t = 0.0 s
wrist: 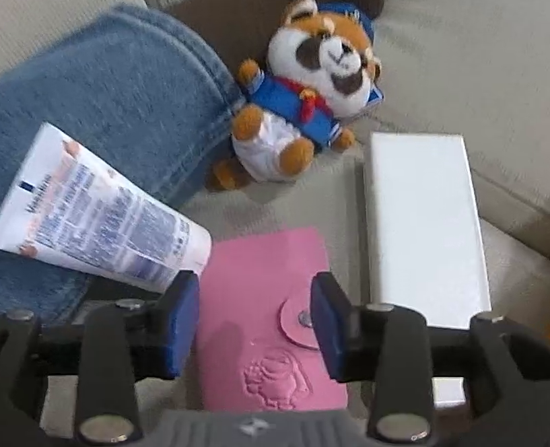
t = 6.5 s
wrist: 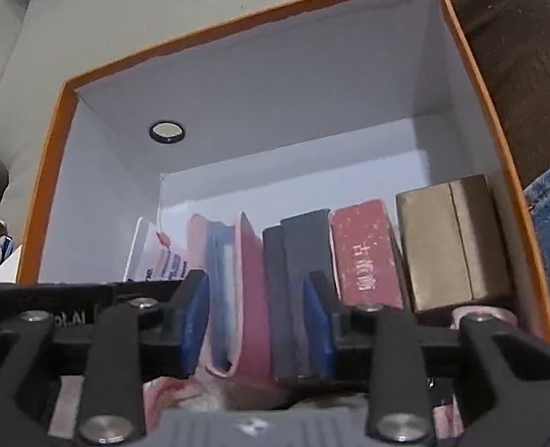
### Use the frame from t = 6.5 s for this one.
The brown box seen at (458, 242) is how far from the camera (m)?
0.198 metres or so.

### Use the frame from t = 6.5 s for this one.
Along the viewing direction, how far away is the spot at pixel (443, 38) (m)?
Depth: 0.227 metres.

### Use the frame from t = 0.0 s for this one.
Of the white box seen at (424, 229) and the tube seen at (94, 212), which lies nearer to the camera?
That would be the tube.

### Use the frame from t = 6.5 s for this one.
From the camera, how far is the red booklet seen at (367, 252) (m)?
Approximately 0.185 metres.

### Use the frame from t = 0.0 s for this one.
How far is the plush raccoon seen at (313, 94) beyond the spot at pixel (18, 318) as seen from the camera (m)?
About 0.192 metres further away.

